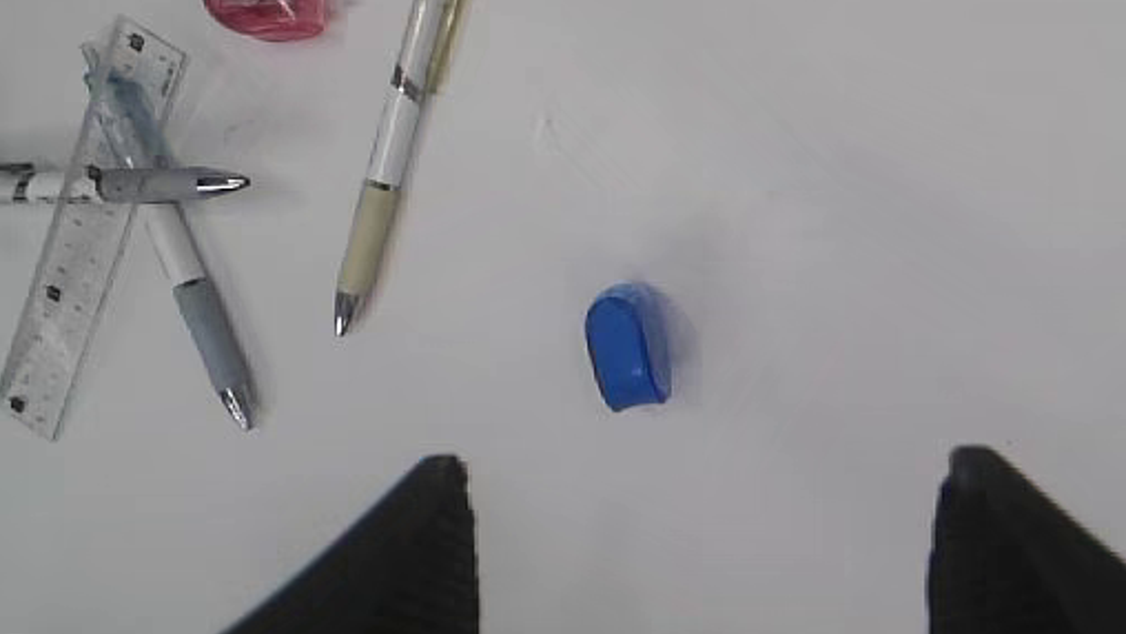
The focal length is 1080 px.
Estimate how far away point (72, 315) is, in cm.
39.5
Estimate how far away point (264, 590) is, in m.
0.39
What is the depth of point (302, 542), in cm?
39.1
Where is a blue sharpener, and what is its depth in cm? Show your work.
Pixel: (626, 335)
Opposite edges: (616, 287), (640, 405)
Span in pixels = √((640 - 616)² + (405 - 287)²) = 120 px
True span ≈ 3.8 cm
Depth = focal length · true span / span in pixels = 1080 · 3.8 / 120 = 34.2 cm
